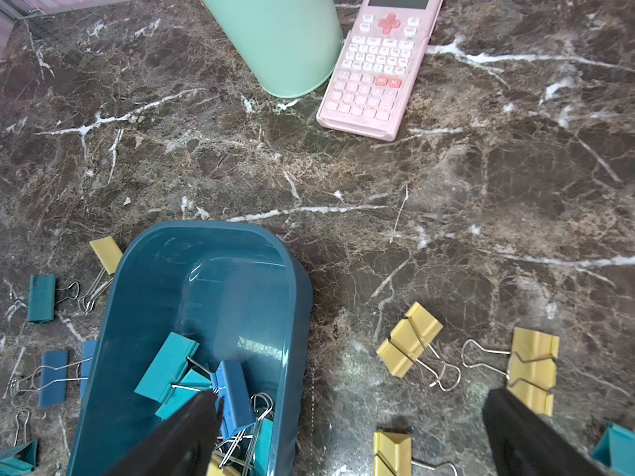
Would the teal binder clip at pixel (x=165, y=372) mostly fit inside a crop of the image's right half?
no
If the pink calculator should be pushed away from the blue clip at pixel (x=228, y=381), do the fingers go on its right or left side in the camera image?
left
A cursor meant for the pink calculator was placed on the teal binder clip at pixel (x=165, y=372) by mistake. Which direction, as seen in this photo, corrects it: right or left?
right
